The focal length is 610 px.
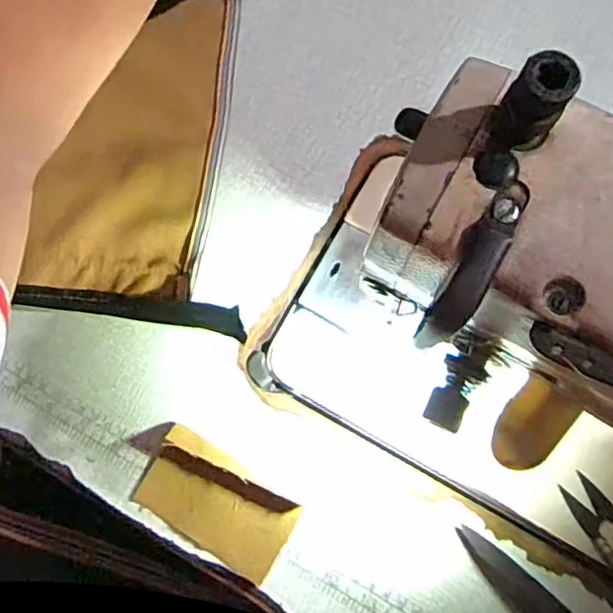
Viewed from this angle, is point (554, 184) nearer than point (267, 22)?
Yes

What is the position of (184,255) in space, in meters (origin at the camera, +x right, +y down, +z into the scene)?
(-0.081, -0.034, 0.402)

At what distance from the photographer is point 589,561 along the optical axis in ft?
1.180

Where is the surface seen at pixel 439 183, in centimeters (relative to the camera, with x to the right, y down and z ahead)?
(4.0, -3.7, 18.3)

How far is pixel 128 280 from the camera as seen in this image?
39.6 centimetres

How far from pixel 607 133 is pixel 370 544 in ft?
0.903

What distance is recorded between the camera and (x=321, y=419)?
1.277 ft

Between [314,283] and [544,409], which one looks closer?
[544,409]

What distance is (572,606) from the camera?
354 mm

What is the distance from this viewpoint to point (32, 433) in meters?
0.391

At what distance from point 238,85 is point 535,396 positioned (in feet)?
0.972

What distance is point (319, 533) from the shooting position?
1.221ft

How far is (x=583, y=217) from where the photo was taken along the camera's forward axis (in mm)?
179

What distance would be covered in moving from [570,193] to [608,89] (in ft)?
0.969

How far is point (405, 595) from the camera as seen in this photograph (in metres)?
0.362

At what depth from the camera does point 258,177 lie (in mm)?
415

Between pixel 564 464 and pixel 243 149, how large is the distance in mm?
290

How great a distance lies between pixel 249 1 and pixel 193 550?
37.4cm

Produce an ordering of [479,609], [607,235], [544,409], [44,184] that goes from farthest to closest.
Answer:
[44,184], [479,609], [544,409], [607,235]

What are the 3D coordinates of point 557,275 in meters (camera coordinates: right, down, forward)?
(0.073, -0.009, 0.177)

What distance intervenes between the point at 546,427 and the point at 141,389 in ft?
0.814

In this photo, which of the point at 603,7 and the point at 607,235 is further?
the point at 603,7

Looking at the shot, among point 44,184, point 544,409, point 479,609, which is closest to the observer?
point 544,409
